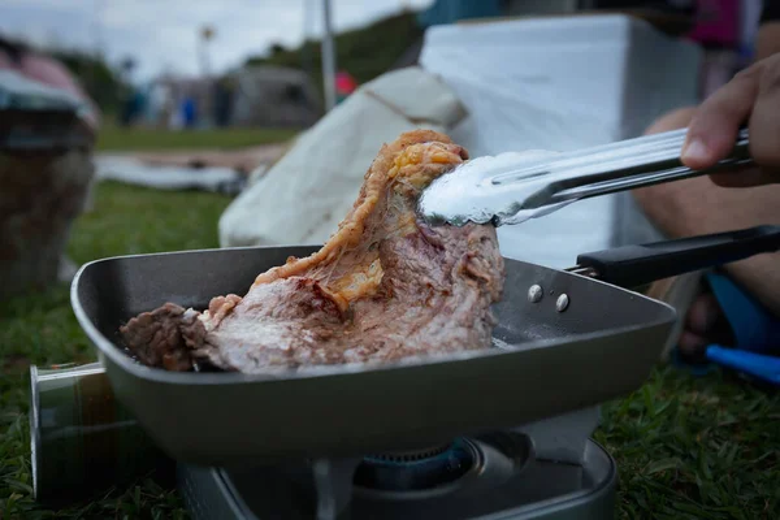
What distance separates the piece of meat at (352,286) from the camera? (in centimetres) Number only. 45.9
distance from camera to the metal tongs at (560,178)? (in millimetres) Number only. 428
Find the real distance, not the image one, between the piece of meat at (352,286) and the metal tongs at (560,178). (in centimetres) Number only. 10.4
